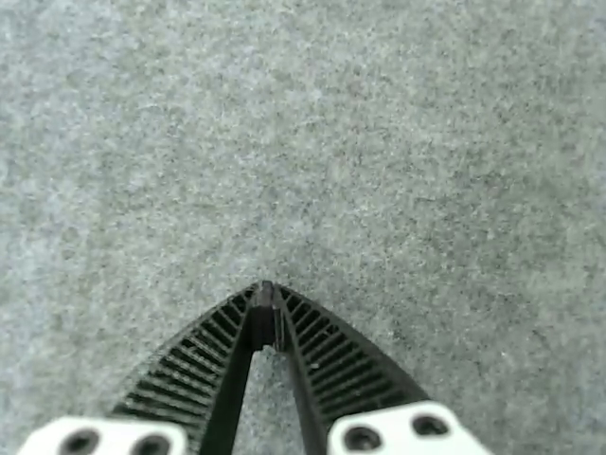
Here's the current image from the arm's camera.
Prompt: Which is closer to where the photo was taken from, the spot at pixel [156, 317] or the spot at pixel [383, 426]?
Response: the spot at pixel [383, 426]

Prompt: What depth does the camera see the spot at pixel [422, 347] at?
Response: 5 inches

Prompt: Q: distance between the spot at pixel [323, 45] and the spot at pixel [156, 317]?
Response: 4 inches

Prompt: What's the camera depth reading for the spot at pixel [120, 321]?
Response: 5 inches

